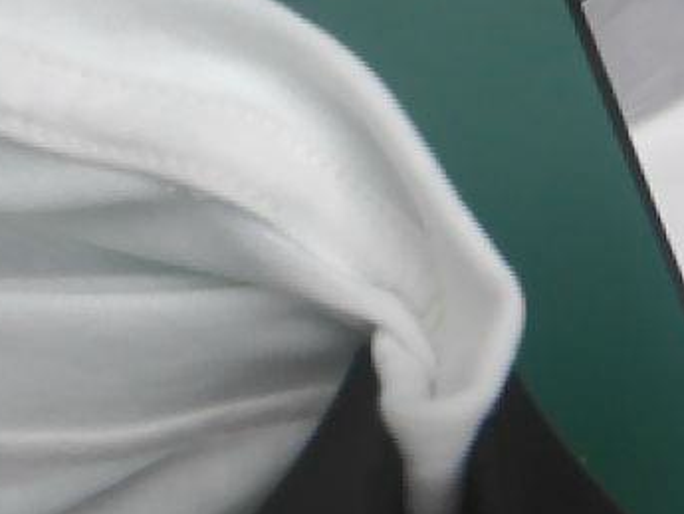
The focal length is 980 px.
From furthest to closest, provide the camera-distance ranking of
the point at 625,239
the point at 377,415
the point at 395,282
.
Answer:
the point at 625,239 → the point at 395,282 → the point at 377,415

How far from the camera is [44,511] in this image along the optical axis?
0.14 m

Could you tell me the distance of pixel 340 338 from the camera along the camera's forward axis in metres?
0.14

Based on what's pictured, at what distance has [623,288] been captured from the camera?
6.66 inches

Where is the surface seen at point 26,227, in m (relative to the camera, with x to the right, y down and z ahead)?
(-0.042, -0.004, 0.135)

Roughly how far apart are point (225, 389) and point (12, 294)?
0.101 feet

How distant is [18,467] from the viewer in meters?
0.14

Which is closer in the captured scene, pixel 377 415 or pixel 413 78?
pixel 377 415

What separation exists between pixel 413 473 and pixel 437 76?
2.99 inches

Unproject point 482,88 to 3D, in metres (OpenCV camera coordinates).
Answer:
(0.023, -0.027, 0.157)

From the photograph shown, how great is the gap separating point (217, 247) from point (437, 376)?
37 millimetres

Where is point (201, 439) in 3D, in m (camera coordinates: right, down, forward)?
(-0.019, 0.025, 0.140)

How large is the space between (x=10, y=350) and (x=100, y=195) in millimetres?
23

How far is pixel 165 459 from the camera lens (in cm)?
14.1

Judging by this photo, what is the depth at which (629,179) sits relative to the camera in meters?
0.17

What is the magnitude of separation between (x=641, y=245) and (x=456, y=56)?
0.05 m

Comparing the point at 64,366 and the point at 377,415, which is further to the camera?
the point at 64,366

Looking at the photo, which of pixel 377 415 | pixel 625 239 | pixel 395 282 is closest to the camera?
pixel 377 415

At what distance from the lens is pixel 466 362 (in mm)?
113

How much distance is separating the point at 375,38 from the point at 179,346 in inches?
2.19

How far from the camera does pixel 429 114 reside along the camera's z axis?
0.15 meters

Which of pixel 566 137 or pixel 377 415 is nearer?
pixel 377 415

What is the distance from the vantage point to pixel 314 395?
13.9 cm
